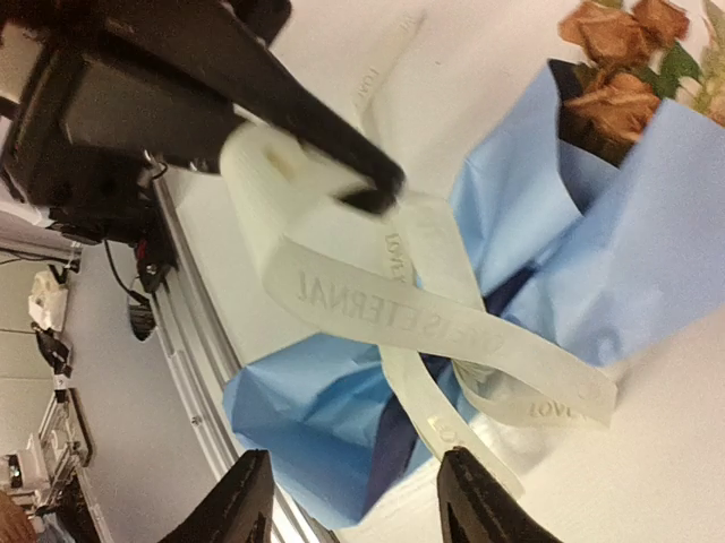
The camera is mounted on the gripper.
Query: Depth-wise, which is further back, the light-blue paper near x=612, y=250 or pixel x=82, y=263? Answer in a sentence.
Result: In this photo, of the light-blue paper near x=612, y=250 and pixel x=82, y=263, the more distant one is pixel x=82, y=263.
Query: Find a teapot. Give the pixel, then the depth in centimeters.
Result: I can't find the teapot in this picture.
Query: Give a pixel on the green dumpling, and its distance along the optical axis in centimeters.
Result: I don't see the green dumpling anywhere in the frame.
